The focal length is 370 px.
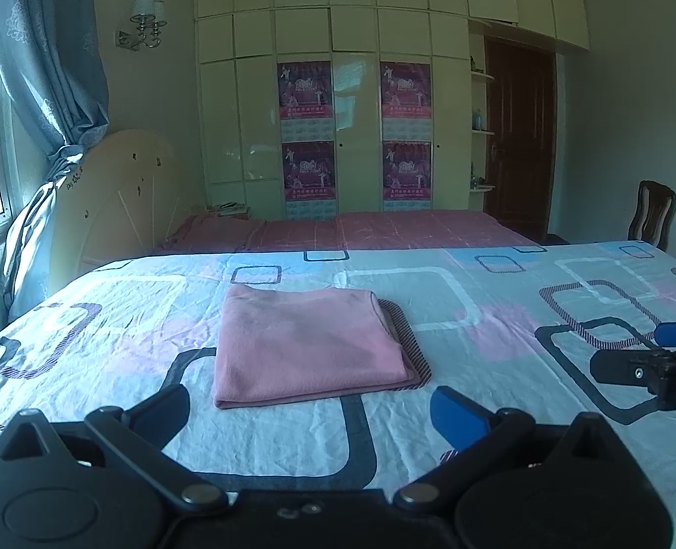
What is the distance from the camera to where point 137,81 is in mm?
1463

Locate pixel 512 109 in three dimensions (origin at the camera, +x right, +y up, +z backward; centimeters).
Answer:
(166.9, 158.3, -299.7)

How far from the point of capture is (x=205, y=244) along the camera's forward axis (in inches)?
69.50

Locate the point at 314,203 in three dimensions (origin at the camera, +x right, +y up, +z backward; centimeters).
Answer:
(-17.5, 53.6, -277.6)

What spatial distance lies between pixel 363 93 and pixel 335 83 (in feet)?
0.708

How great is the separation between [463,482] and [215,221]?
2253 mm

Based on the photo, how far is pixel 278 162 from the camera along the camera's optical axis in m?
2.647

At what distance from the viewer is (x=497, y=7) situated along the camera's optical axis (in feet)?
7.220

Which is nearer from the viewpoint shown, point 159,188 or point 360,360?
point 360,360

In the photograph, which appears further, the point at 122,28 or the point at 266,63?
the point at 266,63

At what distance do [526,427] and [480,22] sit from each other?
10.807 feet

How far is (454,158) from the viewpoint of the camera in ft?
8.978

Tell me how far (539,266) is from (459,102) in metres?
2.232

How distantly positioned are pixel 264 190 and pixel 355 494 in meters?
2.791

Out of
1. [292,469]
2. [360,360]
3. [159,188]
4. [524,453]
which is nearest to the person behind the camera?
[524,453]

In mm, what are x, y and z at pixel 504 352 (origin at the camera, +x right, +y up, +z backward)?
(251, -114, -508)

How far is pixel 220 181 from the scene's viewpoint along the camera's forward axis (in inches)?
104.51

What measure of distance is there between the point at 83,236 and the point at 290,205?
1838 mm

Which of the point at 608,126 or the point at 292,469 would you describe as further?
the point at 608,126

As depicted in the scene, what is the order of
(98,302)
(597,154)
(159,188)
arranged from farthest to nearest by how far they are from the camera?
(597,154) → (159,188) → (98,302)

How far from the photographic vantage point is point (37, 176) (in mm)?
852

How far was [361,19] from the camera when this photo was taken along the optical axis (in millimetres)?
2251

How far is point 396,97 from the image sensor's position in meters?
2.520
